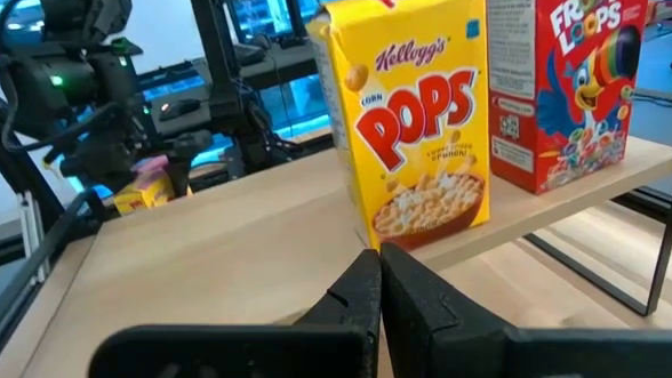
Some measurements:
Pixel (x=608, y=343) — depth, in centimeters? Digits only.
3.4
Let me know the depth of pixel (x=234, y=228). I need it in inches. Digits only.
10.9
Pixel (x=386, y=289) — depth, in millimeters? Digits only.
84
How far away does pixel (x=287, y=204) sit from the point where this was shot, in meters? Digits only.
0.292
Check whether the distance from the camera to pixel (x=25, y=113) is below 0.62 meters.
Yes.
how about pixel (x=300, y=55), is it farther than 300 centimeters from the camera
No.
